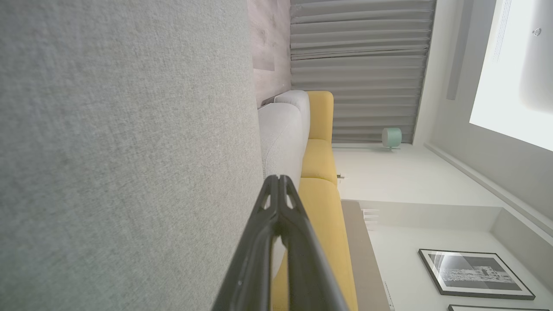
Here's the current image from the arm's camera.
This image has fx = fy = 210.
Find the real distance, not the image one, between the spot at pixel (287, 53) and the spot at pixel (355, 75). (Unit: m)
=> 1.09 m.
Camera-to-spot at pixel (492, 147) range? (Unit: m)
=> 2.16 m.
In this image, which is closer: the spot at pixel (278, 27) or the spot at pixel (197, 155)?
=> The spot at pixel (197, 155).
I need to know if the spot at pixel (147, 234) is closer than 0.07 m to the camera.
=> No.
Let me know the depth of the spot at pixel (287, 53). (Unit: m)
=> 2.94 m.
